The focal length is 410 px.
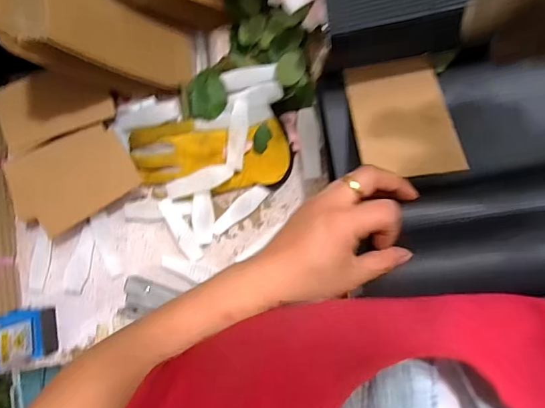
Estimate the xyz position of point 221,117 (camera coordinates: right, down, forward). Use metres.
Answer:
(-0.064, -0.109, 0.513)

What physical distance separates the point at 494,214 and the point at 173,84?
36.7cm

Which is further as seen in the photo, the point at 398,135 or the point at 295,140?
the point at 295,140

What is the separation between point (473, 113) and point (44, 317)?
1.788ft

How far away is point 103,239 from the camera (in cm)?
53.1

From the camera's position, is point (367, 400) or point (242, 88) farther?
point (242, 88)

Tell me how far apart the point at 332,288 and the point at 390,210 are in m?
0.07

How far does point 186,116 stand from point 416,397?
435 mm

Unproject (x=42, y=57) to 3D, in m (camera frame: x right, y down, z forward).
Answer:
(-0.223, -0.143, 0.382)

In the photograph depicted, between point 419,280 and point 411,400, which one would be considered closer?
point 411,400

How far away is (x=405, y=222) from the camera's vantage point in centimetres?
33.8

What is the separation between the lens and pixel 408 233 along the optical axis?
33.8cm

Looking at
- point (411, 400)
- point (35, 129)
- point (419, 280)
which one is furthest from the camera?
point (35, 129)

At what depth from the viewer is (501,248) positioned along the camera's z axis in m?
0.34

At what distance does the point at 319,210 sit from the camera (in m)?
0.30

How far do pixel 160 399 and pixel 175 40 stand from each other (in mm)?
427

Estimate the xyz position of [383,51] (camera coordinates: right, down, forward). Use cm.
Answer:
(11.0, -15.3, 42.2)

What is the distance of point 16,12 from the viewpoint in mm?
346

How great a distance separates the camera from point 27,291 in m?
0.54

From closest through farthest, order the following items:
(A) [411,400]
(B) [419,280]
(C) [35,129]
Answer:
(A) [411,400], (B) [419,280], (C) [35,129]

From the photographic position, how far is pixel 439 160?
35.5 centimetres

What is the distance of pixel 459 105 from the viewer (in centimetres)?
40.1

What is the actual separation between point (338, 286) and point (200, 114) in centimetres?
30.2
